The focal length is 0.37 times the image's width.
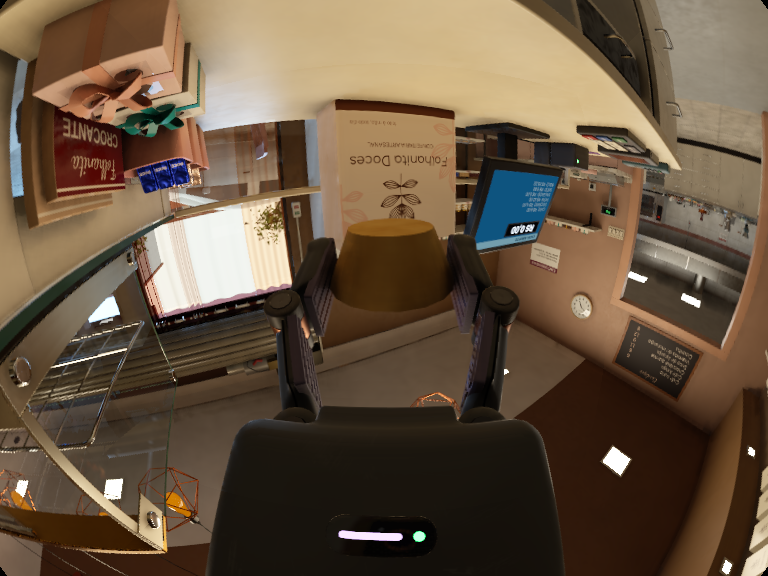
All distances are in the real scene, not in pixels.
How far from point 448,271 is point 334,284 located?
0.161 feet

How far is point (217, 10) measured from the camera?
0.323 ft

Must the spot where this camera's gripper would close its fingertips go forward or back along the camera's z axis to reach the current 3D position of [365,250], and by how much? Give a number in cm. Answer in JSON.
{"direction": "back", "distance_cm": 2.8}

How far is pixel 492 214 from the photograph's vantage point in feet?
2.20

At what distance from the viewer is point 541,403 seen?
2277 millimetres

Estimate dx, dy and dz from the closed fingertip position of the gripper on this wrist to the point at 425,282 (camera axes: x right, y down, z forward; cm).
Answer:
(1.2, 0.7, -2.8)

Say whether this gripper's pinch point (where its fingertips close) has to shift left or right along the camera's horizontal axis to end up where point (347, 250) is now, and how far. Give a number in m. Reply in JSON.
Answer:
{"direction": "left", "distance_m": 0.018}

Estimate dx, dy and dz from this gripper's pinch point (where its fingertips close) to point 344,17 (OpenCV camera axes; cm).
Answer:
(-3.3, -19.4, 0.9)

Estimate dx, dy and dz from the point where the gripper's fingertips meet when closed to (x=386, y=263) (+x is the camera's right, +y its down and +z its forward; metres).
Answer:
(-0.003, 0.000, -0.030)

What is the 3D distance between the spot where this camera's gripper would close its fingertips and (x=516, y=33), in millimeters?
229

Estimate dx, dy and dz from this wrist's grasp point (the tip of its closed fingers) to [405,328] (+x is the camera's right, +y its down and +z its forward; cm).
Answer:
(25.3, 49.3, 325.1)

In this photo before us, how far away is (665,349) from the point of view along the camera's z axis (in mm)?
1801

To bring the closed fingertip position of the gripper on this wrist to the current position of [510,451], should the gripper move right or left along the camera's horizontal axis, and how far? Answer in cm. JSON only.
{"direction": "right", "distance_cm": 2.1}

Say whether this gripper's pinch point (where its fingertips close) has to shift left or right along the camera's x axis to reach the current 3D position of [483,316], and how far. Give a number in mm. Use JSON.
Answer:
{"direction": "right", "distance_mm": 31}

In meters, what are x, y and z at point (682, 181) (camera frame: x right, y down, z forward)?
(4.373, -1.560, 2.317)

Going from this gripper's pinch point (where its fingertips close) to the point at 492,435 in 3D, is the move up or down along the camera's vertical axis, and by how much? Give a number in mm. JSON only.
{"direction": "down", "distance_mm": 39}

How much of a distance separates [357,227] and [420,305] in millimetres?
45

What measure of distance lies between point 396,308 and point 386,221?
50 millimetres

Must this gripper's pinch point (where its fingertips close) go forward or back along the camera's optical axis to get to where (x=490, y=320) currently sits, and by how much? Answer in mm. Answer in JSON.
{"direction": "back", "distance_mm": 44}

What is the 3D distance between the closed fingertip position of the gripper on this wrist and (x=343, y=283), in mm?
30
